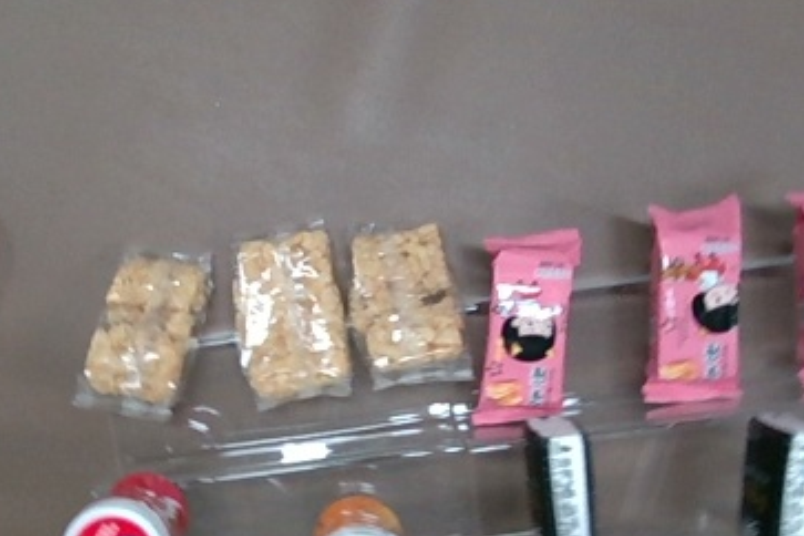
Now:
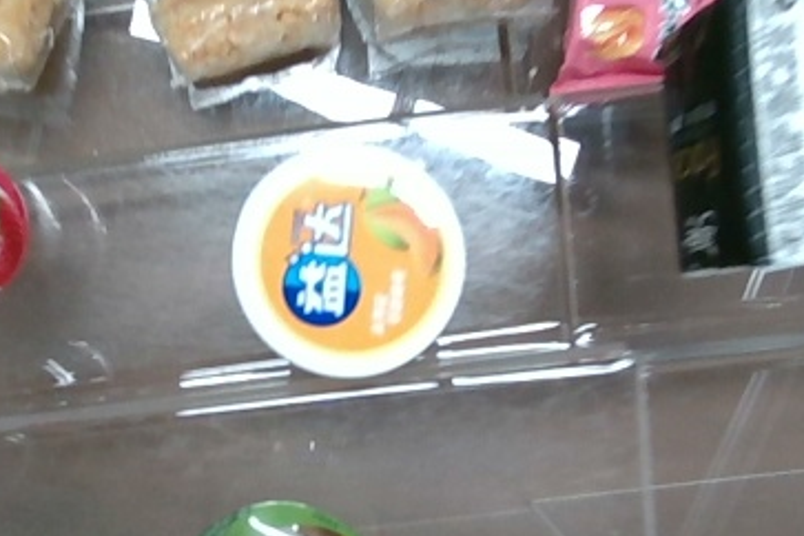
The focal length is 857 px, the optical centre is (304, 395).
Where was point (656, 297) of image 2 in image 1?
hidden
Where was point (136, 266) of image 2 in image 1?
[230, 490]
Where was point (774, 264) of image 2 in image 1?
out of view
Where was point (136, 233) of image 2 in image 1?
[229, 471]
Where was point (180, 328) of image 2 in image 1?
[257, 526]
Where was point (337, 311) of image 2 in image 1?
out of view
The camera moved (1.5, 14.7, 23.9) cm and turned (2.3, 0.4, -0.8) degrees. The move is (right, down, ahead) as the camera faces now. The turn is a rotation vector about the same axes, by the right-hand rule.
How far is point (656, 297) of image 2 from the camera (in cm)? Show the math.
Same point in image 1: hidden, so can't triangulate
Estimated depth ≈ 35.8 cm
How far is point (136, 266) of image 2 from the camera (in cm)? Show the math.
Same point in image 1: (230, 490)
Lens distortion: small
Without the rotation = (230, 490) rotated by (-2.3, -0.4, 0.8) degrees = (222, 524)
Parallax in y = 524 - 266 = 258 px
Pixels from centre = 524 - 395 = 129 px
Depth = (focal length * move down - pixels from centre * move ahead) / parallax = (857 * 14.7 - 129 * 23.9) / 258 = (12597.9 - 3083.1) / 258 = 9514.8 / 258 = 36.9 cm
